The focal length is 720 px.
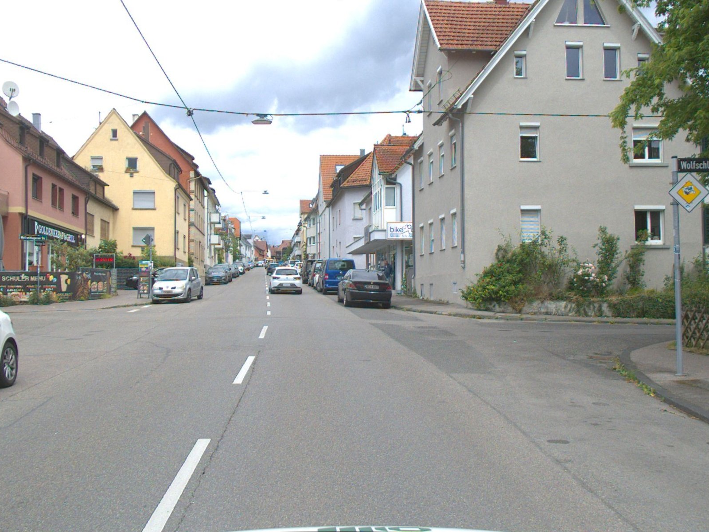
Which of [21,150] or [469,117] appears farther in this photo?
[21,150]

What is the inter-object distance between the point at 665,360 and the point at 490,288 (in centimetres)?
1377

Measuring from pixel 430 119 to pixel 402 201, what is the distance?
32.7ft

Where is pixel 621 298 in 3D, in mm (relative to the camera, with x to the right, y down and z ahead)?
(9458, 1102, 25666)

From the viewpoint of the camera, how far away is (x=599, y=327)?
64.9ft

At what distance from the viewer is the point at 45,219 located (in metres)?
39.5

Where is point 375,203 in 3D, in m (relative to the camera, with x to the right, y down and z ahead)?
(1.30, -3.67, 44.22)

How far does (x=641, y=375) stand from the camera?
10.5 m

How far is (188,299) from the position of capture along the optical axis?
3217 cm

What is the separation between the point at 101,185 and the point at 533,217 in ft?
125

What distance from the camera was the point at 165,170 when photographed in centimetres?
6126

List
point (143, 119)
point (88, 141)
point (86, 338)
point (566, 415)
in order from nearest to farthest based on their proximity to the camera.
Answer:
1. point (566, 415)
2. point (86, 338)
3. point (88, 141)
4. point (143, 119)

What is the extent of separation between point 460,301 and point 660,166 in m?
9.00

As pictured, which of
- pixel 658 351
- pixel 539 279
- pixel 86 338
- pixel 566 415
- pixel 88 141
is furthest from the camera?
pixel 88 141

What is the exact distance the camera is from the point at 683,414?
8043mm

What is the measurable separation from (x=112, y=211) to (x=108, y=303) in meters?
28.3

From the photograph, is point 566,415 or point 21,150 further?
point 21,150

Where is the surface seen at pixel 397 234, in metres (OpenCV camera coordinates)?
(2.44, -1.69, 40.69)

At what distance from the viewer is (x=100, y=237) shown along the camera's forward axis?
53630 mm

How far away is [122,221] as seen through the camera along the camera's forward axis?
191 ft

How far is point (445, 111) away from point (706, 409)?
22764 millimetres

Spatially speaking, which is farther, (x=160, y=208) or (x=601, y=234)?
(x=160, y=208)

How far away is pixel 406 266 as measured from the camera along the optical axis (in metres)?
41.5
